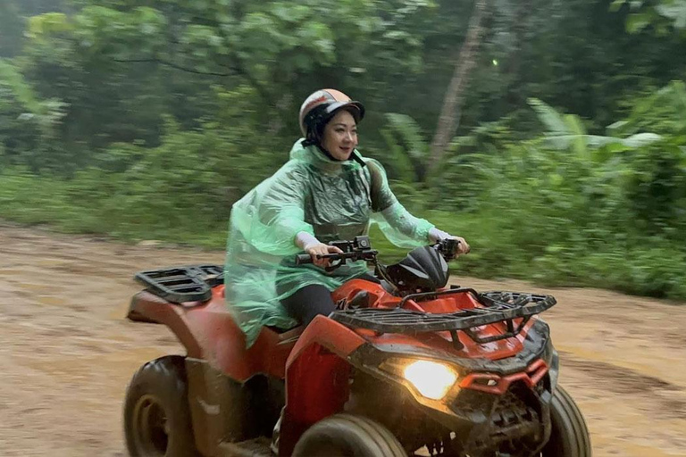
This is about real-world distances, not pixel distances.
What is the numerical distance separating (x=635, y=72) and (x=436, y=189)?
4.36 meters

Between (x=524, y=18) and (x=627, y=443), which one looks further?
(x=524, y=18)

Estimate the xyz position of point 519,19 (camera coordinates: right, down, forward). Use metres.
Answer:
(2.93, -3.48, 13.51)

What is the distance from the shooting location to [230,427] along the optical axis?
3.53 m

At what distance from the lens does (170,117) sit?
13.8 m

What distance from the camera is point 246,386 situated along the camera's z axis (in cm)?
357

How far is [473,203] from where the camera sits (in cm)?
1031

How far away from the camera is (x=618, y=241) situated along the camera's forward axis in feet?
27.8

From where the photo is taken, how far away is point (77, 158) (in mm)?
15305

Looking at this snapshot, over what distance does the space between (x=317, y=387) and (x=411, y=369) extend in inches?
21.5

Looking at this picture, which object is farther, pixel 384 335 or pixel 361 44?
pixel 361 44

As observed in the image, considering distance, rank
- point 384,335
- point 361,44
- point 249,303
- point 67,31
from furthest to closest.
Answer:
1. point 67,31
2. point 361,44
3. point 249,303
4. point 384,335

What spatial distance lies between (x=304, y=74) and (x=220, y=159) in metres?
1.75

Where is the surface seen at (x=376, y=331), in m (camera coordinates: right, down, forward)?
(0.11, 0.35, 2.77)

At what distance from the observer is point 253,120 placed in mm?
12547

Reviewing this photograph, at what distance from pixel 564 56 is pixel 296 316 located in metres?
11.3

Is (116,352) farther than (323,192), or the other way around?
(116,352)

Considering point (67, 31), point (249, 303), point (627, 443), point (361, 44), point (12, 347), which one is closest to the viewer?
point (249, 303)

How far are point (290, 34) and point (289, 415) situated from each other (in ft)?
27.0

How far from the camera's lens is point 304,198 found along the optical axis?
358cm

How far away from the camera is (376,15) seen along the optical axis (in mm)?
11992

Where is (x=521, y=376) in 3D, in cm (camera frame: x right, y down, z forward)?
(61, 50, 278)

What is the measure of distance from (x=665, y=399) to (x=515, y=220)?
4.37 meters
